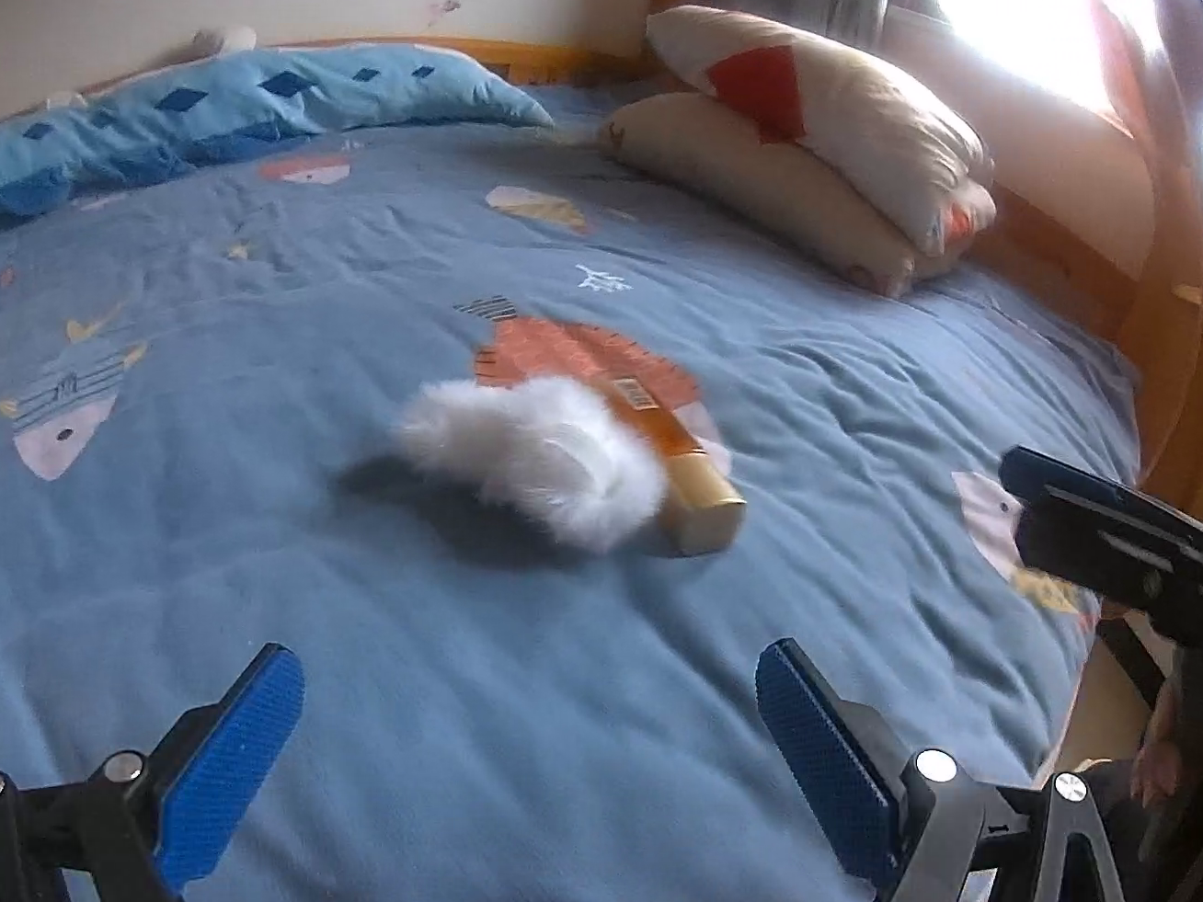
Q: how big is the fluffy white tuft at (544,446) lengthwise
Reply in plain English.
A: In the real world, the longest dimension of the fluffy white tuft at (544,446) is about 118 millimeters.
Q: If you stretched a string from the blue bedspread at (529,836) straight to the fluffy white tuft at (544,446), how long would it be? Reply in plain English.
A: Measured point to point, the blue bedspread at (529,836) and the fluffy white tuft at (544,446) are 144 millimeters apart.
Q: Hey, how wide's the gold cap at (703,508)? Reply in plain English.
A: The physical width of the gold cap at (703,508) comes out to 46 millimeters.
